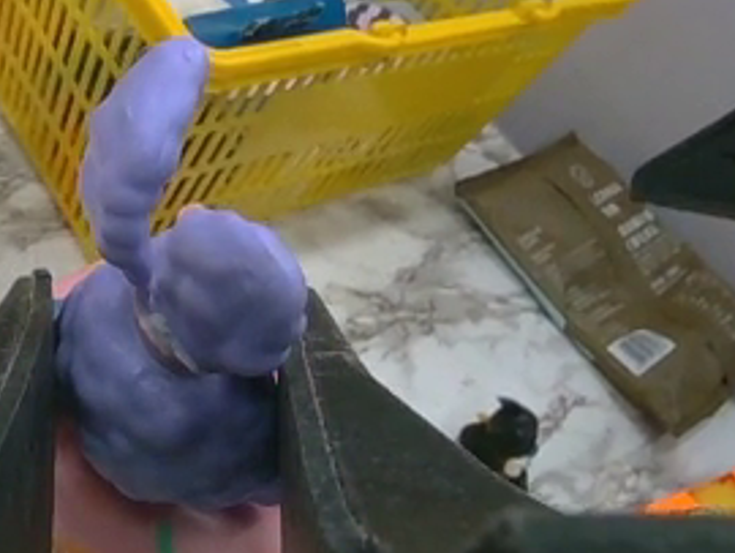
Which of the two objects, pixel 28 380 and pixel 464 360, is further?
pixel 464 360

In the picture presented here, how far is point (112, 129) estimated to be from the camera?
110 millimetres

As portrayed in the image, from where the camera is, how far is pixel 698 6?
971 millimetres

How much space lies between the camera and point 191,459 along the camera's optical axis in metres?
0.129

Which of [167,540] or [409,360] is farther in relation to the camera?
[409,360]

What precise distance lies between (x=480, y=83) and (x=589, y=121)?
0.271 meters

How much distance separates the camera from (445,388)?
2.732 feet

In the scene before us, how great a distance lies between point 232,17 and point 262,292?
493 mm

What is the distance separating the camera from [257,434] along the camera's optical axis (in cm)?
13.2

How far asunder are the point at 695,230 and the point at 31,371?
98.7 cm

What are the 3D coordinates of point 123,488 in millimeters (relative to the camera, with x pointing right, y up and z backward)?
(-31, -27, -135)

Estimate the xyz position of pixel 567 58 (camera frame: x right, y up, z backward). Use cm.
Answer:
(19.4, 21.6, -106.9)

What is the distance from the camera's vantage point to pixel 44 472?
106mm

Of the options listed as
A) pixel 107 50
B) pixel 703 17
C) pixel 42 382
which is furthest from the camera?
pixel 703 17

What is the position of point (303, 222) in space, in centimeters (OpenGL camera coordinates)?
(-5.4, 4.5, -86.8)

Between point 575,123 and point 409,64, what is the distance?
40.3 cm

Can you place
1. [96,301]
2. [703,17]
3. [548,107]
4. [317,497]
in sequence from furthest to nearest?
[548,107], [703,17], [96,301], [317,497]

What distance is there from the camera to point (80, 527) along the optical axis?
0.144 metres

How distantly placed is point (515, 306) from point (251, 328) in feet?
2.707

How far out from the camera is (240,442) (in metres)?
0.131

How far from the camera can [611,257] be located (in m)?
0.974

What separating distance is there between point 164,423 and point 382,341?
2.320 feet

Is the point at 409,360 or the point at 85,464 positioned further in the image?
the point at 409,360
